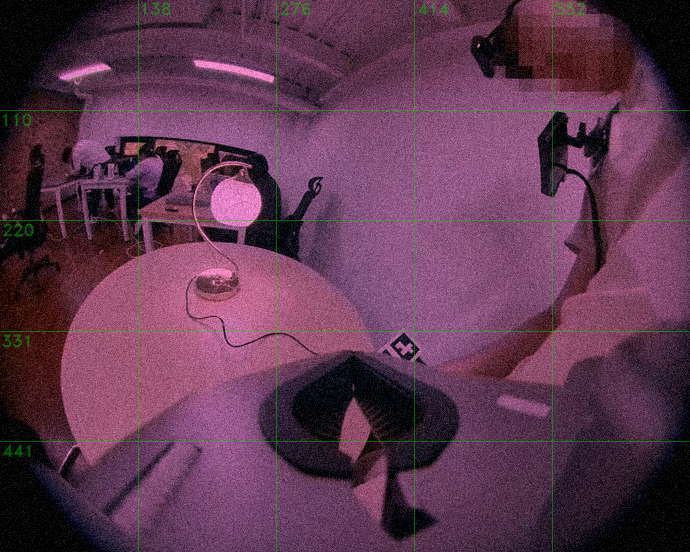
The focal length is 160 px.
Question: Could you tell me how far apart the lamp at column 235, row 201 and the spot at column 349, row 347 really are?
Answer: 530 mm

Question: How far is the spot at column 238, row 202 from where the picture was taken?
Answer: 328 mm

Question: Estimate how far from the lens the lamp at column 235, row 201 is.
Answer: 325 mm

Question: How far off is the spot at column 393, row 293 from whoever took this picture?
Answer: 897 mm

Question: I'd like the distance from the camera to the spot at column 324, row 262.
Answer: 1570 mm

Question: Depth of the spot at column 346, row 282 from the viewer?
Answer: 1265 mm

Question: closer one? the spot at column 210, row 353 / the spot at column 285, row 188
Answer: the spot at column 210, row 353

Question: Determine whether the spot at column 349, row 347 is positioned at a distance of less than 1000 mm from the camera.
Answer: yes

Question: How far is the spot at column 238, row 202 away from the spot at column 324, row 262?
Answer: 1244 mm

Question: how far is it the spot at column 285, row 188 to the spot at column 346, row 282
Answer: 3019 mm

